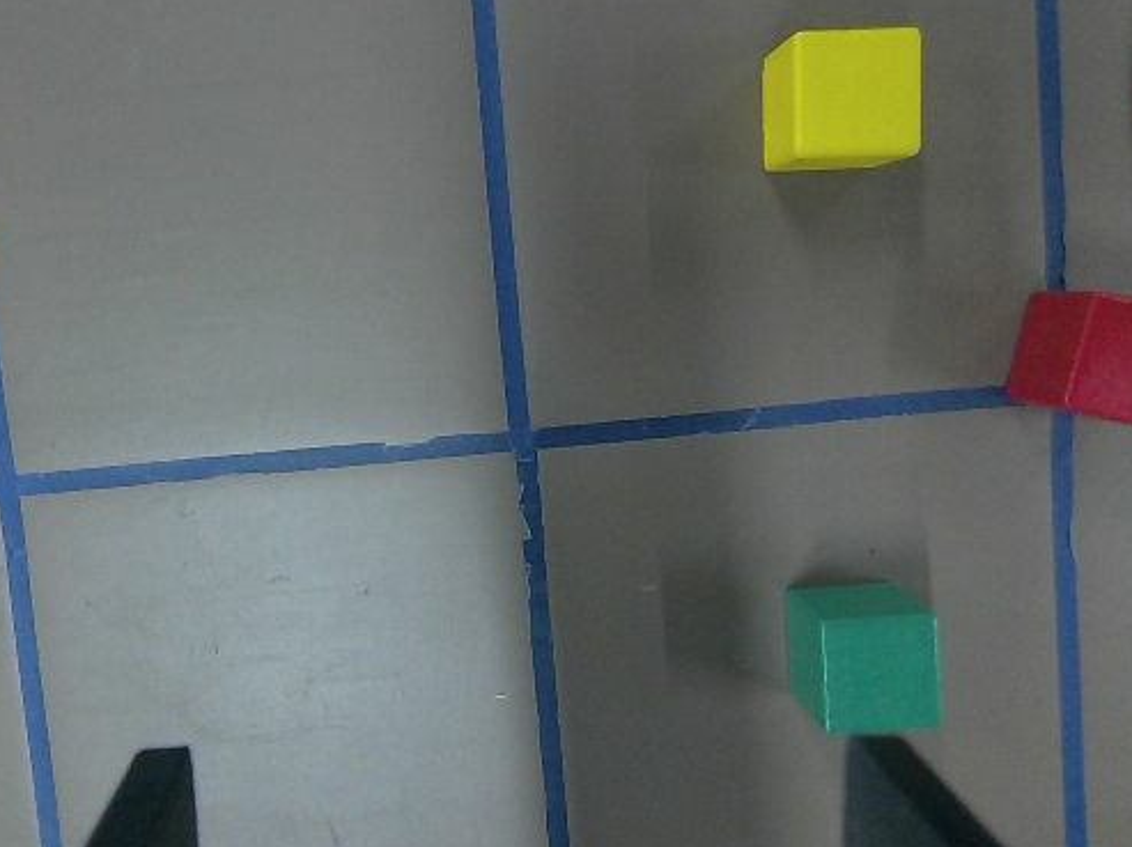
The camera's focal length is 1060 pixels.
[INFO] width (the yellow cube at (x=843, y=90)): 6.1 centimeters
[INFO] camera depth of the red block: 42.5 centimeters
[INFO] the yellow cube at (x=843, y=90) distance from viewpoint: 41.8 centimeters
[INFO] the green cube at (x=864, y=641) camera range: 43.8 centimeters
